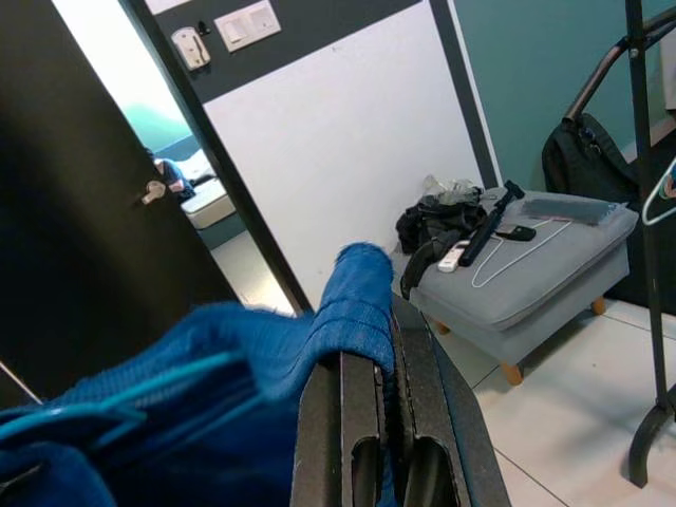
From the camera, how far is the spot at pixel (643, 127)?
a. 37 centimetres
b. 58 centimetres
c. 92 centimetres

b.

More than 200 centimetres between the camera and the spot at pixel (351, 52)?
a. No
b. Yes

a.

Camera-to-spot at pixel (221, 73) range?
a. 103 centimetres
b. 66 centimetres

a.

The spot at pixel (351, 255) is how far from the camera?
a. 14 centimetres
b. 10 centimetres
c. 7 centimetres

b.

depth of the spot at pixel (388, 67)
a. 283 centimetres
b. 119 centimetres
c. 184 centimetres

b.

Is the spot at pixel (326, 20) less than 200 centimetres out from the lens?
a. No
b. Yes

b.

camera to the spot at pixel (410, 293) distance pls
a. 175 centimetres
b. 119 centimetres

b.

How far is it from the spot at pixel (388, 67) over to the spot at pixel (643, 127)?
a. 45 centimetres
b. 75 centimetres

b.

